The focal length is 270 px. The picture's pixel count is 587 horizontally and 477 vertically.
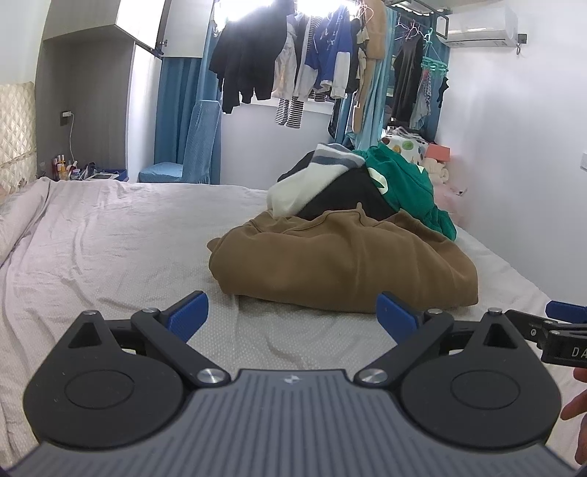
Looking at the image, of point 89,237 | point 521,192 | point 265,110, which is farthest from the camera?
point 265,110

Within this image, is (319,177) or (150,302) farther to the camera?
(319,177)

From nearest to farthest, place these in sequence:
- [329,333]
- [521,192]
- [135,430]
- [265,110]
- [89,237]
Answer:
1. [135,430]
2. [329,333]
3. [89,237]
4. [521,192]
5. [265,110]

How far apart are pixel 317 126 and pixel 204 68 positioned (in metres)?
1.200

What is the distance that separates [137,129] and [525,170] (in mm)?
2665

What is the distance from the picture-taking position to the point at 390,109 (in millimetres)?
1814

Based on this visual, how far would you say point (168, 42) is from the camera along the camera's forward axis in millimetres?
1769

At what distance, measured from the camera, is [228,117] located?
228.4cm

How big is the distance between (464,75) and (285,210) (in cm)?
211.6

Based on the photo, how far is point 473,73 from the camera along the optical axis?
1.616m

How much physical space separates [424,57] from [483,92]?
0.566 m

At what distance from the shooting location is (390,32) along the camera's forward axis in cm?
142.9

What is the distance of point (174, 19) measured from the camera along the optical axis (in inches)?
66.13

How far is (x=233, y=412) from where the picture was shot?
0.166 feet

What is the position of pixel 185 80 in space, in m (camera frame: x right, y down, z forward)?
(-0.960, -1.326, 2.008)

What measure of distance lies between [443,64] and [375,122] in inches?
30.47

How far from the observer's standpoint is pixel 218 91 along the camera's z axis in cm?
209.1

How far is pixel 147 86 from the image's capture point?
1.633 meters

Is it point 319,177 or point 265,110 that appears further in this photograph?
point 265,110

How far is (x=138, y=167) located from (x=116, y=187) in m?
1.004

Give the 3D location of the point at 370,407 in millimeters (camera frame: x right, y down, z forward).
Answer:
(17, 40, 52)

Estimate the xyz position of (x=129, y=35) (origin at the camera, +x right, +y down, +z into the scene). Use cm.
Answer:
(-93.9, -111.3, 103.8)

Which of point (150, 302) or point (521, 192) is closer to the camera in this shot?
point (150, 302)
